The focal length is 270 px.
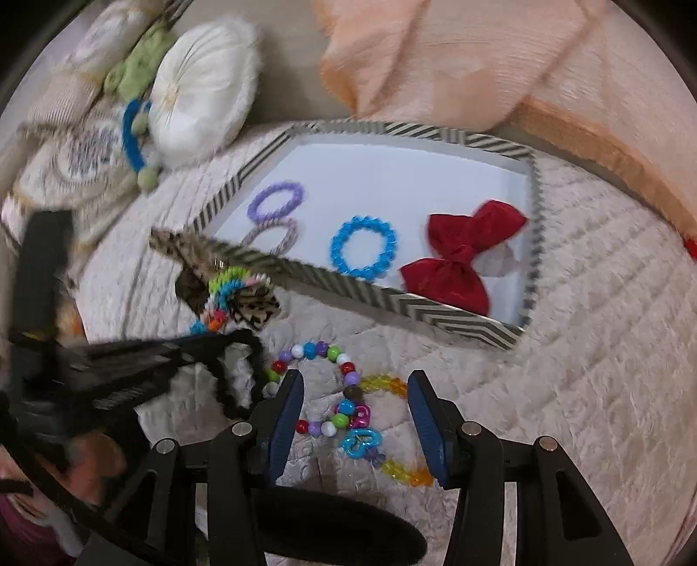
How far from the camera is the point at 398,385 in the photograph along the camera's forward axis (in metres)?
0.161

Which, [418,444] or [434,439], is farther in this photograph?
[418,444]

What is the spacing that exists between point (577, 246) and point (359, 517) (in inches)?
10.77

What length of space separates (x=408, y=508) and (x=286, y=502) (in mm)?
71

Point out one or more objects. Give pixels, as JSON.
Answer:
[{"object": "orange bead bracelet", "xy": [392, 387]}, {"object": "peach blanket", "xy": [457, 65]}, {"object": "multicolour bead bracelet", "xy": [313, 352]}]

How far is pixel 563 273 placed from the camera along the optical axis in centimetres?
17.3

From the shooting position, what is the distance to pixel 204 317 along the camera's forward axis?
0.705 feet

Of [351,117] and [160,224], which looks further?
[351,117]

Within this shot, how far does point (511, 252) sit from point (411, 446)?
169 millimetres

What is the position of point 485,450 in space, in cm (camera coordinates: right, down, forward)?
(3.9, 4.1, 6.4)

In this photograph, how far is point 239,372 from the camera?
0.582 ft

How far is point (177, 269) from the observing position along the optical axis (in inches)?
10.94

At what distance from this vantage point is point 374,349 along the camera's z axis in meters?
0.181

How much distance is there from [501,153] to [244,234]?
302mm

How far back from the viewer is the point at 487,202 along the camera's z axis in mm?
181

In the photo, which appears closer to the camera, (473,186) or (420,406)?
(420,406)

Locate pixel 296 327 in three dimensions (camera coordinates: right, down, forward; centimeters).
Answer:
(-4.1, 1.4, 20.1)

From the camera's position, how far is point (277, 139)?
12.33 inches
